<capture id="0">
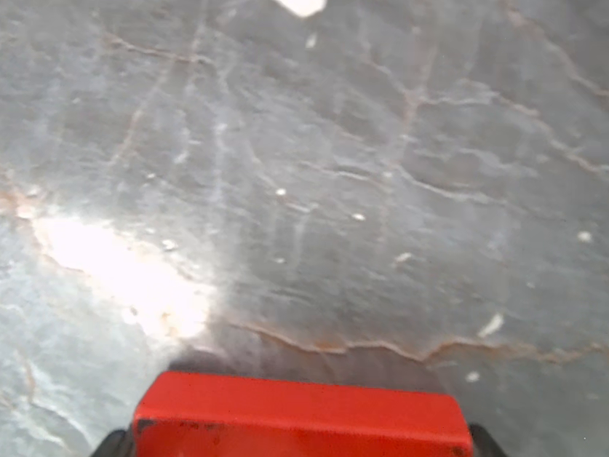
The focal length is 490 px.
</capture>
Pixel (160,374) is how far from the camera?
~10.1 cm

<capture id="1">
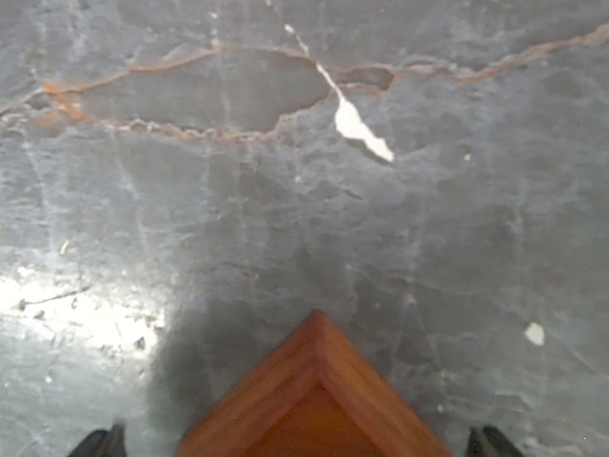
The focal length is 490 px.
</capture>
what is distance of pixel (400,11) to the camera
~9.6 cm

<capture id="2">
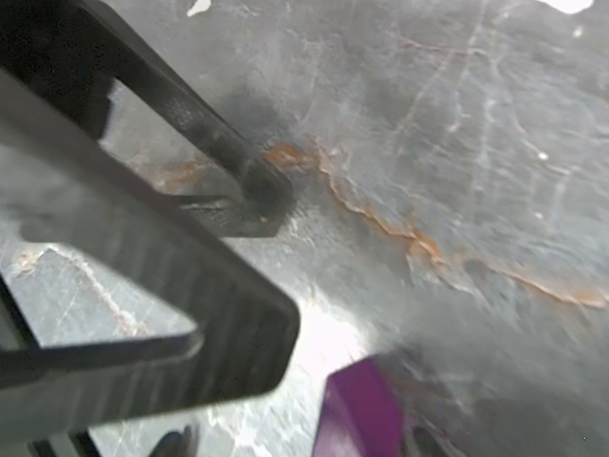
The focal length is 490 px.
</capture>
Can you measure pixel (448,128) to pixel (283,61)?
~5.6 cm

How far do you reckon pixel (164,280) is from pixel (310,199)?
~8.1 cm

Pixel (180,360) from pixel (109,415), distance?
~1.2 cm

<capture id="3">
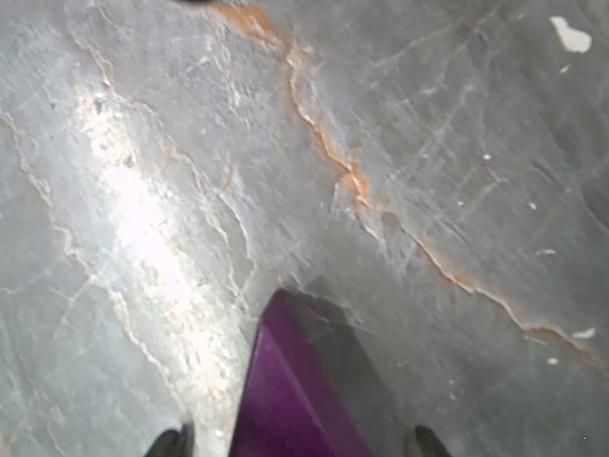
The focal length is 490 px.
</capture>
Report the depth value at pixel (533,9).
~12.3 cm

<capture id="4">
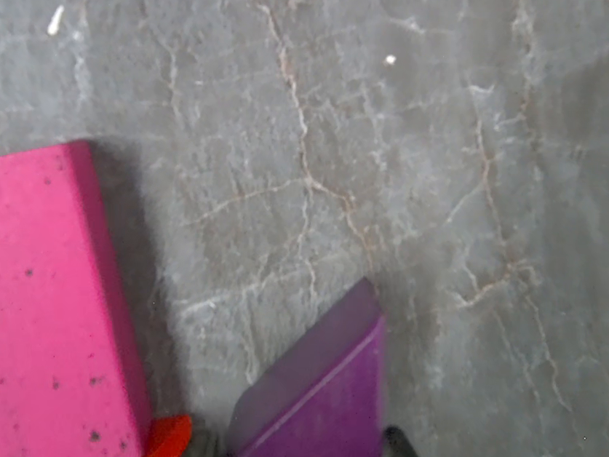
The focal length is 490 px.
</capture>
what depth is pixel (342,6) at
~10.4 cm

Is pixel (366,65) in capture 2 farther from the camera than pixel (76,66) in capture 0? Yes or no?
Yes

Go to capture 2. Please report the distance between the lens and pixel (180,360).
~7.1 cm

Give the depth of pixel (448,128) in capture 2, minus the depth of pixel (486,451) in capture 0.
3.6 cm

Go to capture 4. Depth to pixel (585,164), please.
~12.3 cm

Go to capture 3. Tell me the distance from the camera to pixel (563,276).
~12.8 cm

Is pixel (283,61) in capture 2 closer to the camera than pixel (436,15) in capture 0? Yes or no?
No

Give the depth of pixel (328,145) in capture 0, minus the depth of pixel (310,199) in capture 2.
-4.6 cm

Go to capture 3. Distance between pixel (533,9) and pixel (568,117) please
~2.8 cm

